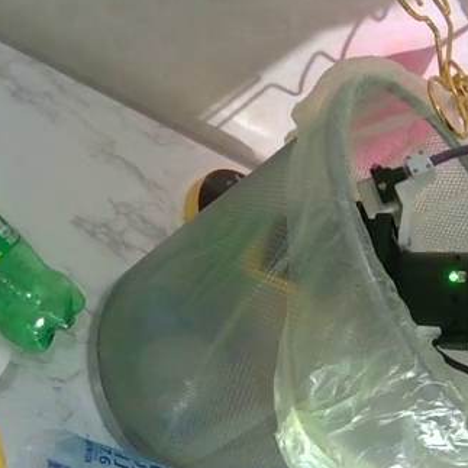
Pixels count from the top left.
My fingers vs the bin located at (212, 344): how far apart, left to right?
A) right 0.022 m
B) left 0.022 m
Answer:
B
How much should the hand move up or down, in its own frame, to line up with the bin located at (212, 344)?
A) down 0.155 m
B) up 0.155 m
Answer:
A
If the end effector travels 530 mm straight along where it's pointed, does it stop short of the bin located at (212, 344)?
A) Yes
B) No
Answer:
B
